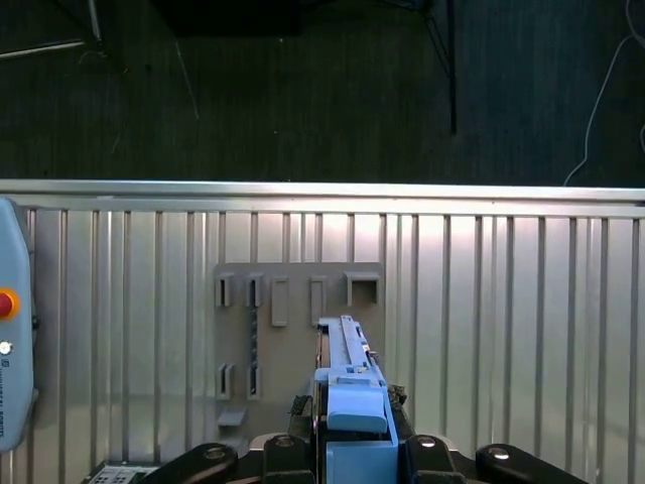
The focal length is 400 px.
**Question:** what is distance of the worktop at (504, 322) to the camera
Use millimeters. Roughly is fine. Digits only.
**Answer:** 496

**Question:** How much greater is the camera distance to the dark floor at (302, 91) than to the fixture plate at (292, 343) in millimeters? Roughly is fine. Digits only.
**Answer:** 842

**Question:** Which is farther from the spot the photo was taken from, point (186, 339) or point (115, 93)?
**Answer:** point (115, 93)

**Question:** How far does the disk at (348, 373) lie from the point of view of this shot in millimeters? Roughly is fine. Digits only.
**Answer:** 149

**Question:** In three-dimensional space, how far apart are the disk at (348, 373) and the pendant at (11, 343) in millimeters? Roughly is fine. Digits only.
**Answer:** 476

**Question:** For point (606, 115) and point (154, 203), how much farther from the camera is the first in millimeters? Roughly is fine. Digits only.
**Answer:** 843

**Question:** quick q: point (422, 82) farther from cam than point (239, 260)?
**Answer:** Yes

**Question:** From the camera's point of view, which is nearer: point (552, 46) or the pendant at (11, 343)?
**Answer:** pendant at (11, 343)

